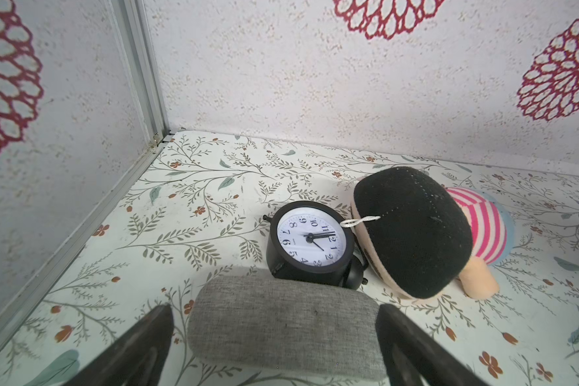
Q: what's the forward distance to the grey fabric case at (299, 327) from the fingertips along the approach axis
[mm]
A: 41 millimetres along the approach axis.
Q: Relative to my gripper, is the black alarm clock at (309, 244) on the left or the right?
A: Hmm, right.
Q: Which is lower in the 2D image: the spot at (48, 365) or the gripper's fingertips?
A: The spot at (48, 365) is lower in the 2D image.
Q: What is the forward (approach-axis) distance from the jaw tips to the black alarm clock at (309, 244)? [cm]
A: Still 11 centimetres.
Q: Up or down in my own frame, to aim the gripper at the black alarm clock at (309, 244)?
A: Move down.
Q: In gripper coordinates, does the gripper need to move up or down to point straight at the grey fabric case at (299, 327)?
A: Shift down.
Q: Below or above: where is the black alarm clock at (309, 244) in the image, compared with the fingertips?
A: In the image, the black alarm clock at (309, 244) is above the fingertips.
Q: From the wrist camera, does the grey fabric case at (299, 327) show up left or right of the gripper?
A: Right, I think.
